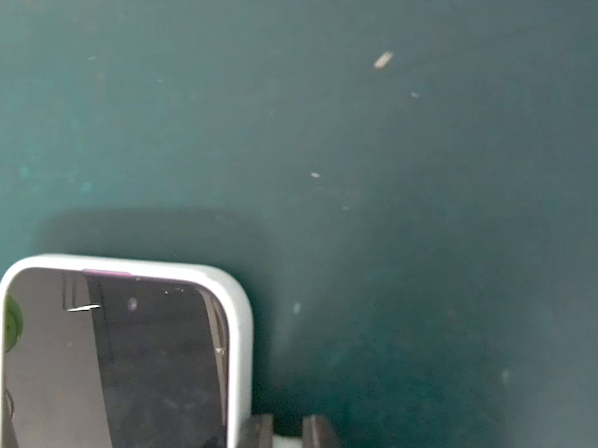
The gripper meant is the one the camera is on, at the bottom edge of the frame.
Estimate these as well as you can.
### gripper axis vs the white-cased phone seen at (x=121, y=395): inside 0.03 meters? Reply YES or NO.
NO.

